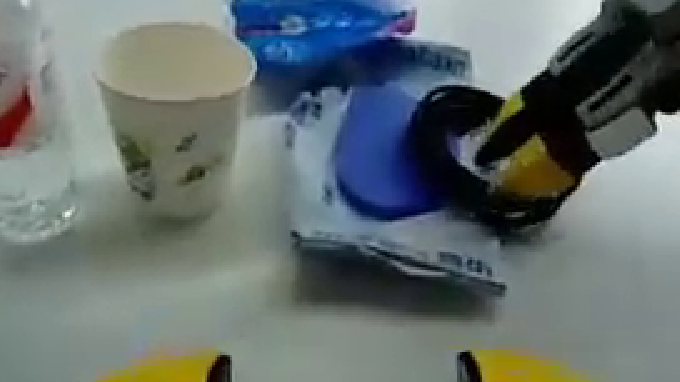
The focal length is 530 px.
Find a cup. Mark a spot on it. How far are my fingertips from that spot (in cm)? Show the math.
Where the fingertips would meet: at (334, 329), depth: about 12.4 cm
Cup: at (171, 78), depth: about 25.2 cm
Ahead = object depth - fingertip depth = 25.2 - 12.4 = 12.8 cm
Right of the fingertips: about -8.4 cm
Down from the fingertips: about -7.4 cm
Distance = sqrt(ahead^2 + right^2 + down^2) = sqrt(12.8^2 + (-8.4)^2 + (-7.4)^2) = 17.0 cm
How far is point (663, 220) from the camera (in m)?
0.310
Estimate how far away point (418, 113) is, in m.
0.316
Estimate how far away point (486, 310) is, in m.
0.240
